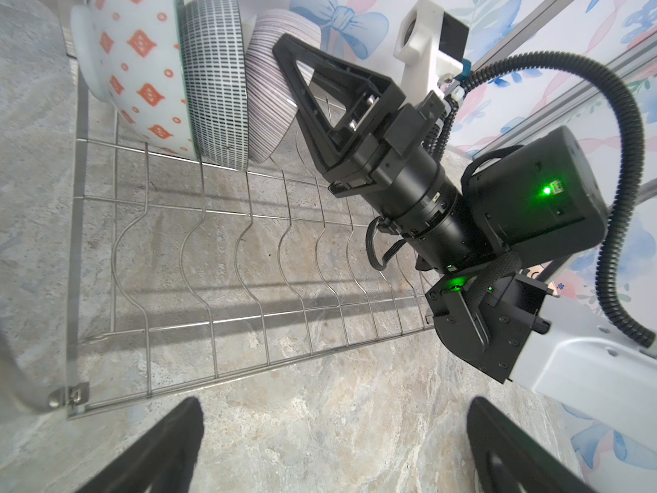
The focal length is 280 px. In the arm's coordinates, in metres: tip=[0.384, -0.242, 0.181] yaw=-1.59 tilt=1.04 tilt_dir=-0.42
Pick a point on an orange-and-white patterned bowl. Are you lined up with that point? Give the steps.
Orange-and-white patterned bowl: pixel (124, 33)
Where the gripper would land if lowered vertically: (219, 403)
Gap right in the picture ≈ -0.105 m
Gap up in the picture ≈ 0.165 m
Picture right, in the arm's axes = (cos(yaw), sin(yaw)) = (cos(-1.59), sin(-1.59)) = (-0.019, -1.000)
Picture up, in the arm's axes = (-sin(yaw), cos(yaw)) = (1.000, -0.019)
Move = gap right * picture right + gap up * picture up = -0.105 * (-0.019, -1.000) + 0.165 * (1.000, -0.019) = (0.167, 0.102) m
Goal = tip + move = (0.384, -0.242) + (0.167, 0.102) = (0.551, -0.140) m
Distance to move = sqrt(0.167^2 + 0.102^2) = 0.196 m
Lined up (within 0.02 m)? 0.196 >= 0.02, so no
